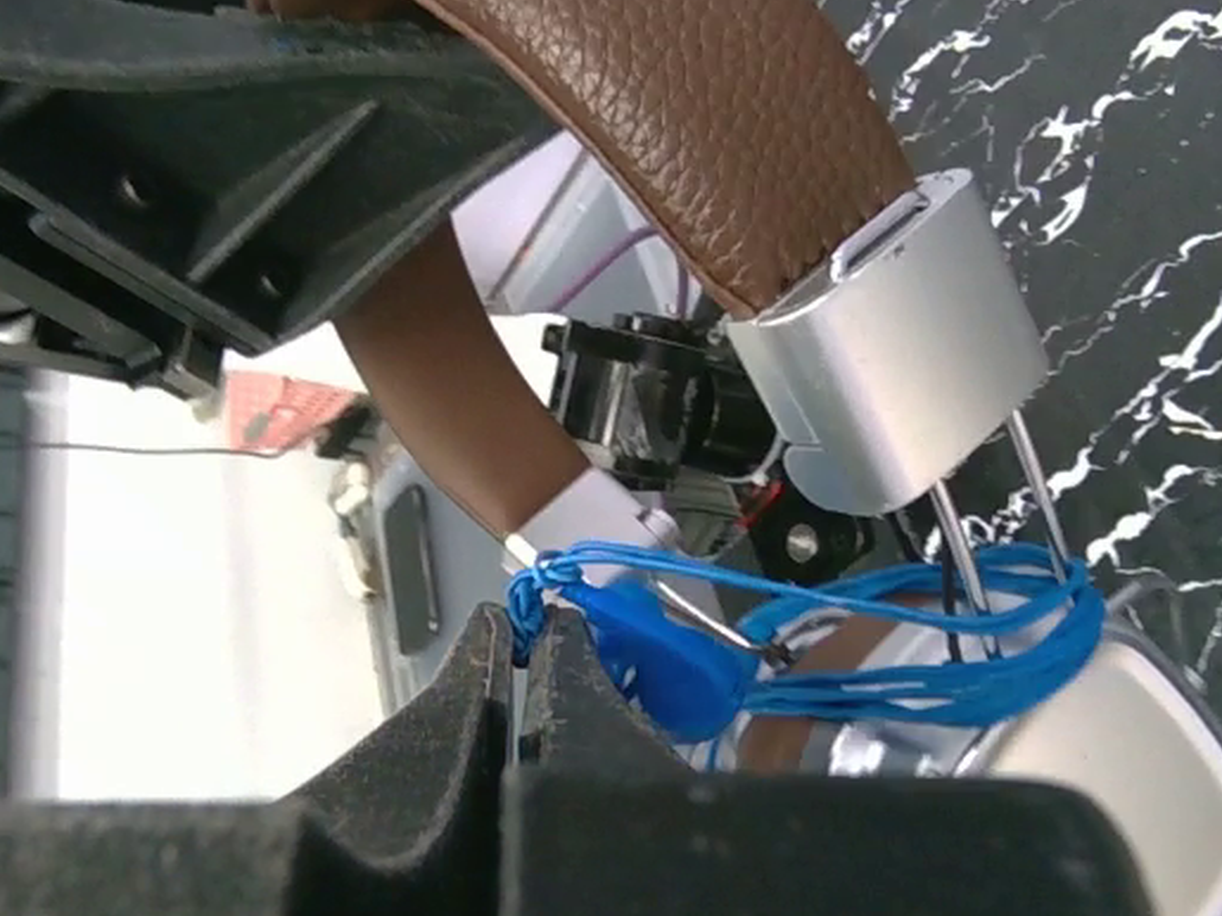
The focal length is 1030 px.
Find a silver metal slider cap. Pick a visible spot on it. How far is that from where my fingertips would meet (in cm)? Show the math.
Where the fingertips would meet: pixel (528, 626), depth ≈ 14.9 cm
Silver metal slider cap: pixel (893, 364), depth ≈ 10.6 cm
Ahead = object depth - fingertip depth = 10.6 - 14.9 = -4.3 cm
Right of the fingertips ≈ 4.0 cm
Down from the fingertips ≈ -3.2 cm
Total distance = √(ahead² + right² + down²) = √((-4.3)² + 4.0² + (-3.2)²) = 6.7 cm
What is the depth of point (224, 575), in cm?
252.1
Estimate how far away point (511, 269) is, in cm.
86.4
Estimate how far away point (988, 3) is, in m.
0.488
